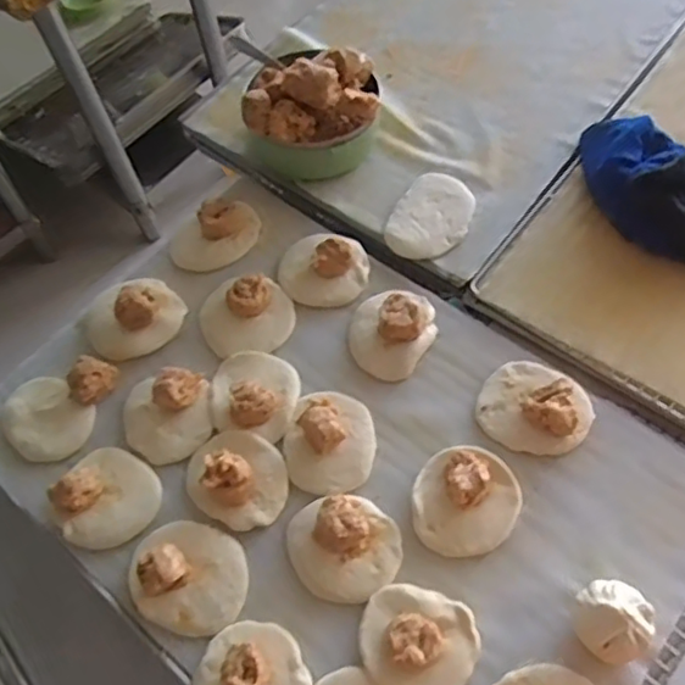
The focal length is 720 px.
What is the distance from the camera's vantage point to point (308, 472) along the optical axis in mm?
619

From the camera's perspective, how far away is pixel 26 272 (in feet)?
5.777

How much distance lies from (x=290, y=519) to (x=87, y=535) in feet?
0.556

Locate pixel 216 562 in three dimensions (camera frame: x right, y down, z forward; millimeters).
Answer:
(-102, 177, 581)

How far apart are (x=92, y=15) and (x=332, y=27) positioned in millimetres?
1269

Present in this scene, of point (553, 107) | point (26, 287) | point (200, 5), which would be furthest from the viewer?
point (26, 287)

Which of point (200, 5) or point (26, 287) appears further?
point (26, 287)

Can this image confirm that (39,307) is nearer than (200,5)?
No

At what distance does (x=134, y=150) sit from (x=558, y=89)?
3.613 ft

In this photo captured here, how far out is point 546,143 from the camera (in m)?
0.790

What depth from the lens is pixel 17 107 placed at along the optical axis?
172.3 cm

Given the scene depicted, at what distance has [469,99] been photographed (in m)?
0.827

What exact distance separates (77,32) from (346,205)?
149.1 centimetres

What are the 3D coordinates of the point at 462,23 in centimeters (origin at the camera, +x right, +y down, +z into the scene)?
(14.7, -39.0, 88.4)

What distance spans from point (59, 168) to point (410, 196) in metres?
1.067

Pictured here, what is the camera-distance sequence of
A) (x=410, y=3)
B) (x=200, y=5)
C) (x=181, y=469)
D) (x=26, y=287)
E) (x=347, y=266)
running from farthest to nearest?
(x=26, y=287) > (x=200, y=5) > (x=410, y=3) > (x=347, y=266) > (x=181, y=469)

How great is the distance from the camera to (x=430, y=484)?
1.954ft

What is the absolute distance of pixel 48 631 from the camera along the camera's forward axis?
24.69 inches

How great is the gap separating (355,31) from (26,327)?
1.248 meters

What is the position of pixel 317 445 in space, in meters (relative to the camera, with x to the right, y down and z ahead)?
(-0.021, 0.087, 0.611)

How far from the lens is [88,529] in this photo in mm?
601

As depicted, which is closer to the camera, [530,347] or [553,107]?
[530,347]

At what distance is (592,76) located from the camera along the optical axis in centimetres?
84.3
